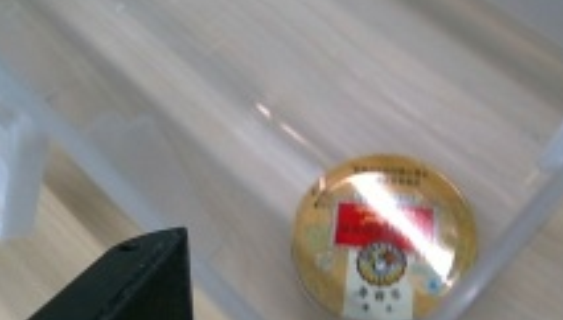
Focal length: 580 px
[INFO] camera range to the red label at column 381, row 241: 215 millimeters.
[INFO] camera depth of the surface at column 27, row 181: 189 millimeters.
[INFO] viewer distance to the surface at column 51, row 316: 72 millimeters.
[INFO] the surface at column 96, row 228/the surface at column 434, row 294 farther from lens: The surface at column 96, row 228.
